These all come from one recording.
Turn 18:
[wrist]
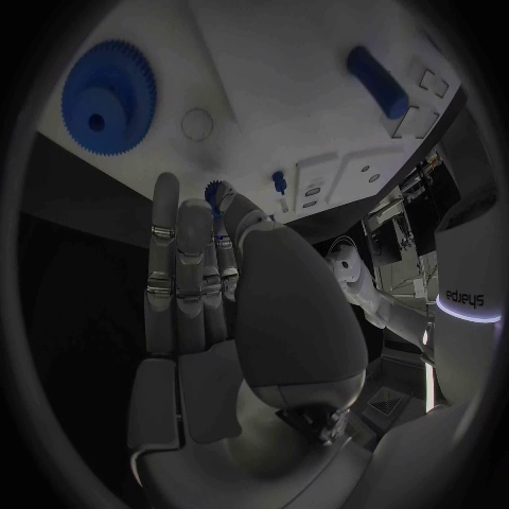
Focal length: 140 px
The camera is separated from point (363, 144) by 11.9 cm.
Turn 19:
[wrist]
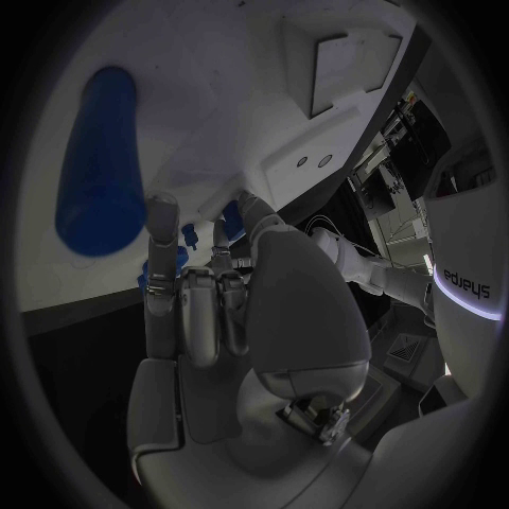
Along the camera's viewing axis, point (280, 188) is 16.7 cm out.
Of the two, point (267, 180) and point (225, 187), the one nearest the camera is point (225, 187).
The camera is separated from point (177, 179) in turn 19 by 8.0 cm.
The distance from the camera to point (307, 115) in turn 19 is 6.1 cm.
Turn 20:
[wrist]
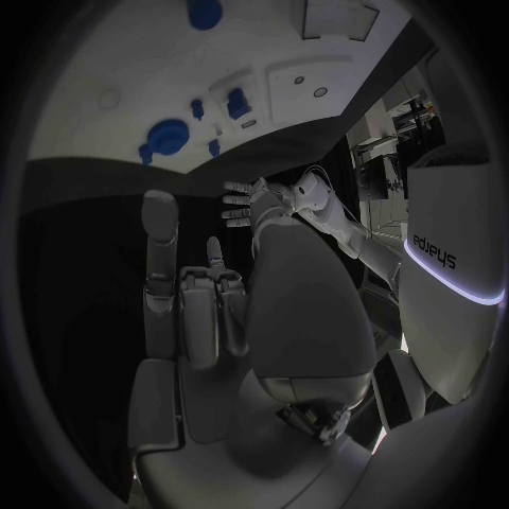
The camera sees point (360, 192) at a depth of 119.6 cm.
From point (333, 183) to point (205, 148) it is 139.5 cm.
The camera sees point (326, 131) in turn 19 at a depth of 10.3 cm.
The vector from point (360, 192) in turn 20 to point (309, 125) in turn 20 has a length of 142.5 cm.
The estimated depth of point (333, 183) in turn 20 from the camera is 122.2 cm.
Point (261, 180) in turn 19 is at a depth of 13.7 cm.
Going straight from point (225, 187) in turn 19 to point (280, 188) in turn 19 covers 8.0 cm.
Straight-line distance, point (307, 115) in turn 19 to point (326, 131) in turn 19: 6.4 cm.
